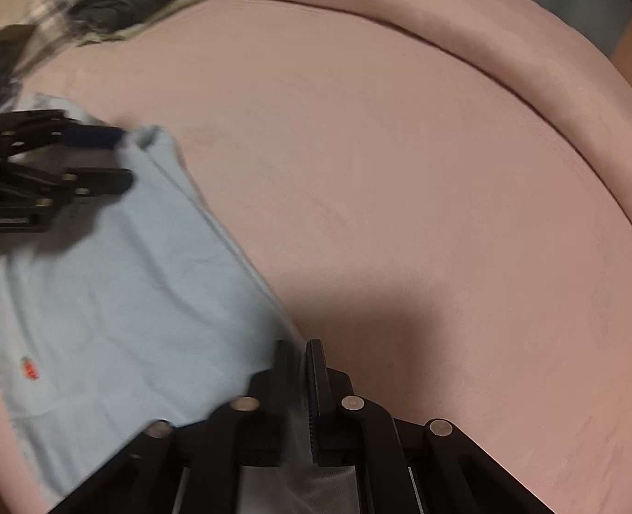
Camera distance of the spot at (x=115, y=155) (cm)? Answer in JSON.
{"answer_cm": 15.3}
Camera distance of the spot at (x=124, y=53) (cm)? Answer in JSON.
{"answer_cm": 23.9}
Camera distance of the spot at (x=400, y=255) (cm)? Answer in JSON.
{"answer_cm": 14.6}
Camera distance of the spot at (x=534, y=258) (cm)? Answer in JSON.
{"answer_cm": 15.4}
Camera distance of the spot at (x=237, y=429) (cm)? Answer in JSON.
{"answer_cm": 6.4}
